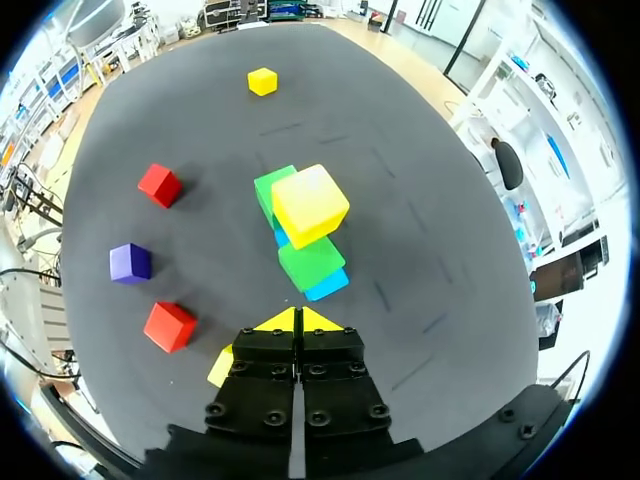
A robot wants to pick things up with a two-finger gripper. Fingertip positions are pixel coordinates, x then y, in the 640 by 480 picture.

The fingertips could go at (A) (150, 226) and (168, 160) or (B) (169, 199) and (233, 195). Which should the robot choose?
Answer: A

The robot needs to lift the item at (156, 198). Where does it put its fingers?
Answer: [[149, 210], [181, 171]]

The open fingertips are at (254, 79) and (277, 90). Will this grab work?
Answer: Yes

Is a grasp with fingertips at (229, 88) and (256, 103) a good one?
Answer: No

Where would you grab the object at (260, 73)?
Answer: [[246, 80], [274, 94]]

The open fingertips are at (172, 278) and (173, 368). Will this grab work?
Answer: Yes

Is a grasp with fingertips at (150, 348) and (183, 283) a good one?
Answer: Yes

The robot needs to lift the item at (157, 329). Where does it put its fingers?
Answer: [[146, 303], [207, 355]]

